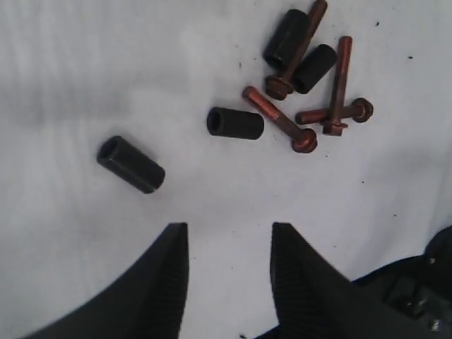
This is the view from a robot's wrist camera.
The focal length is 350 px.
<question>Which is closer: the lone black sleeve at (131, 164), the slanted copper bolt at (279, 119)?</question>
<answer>The lone black sleeve.</answer>
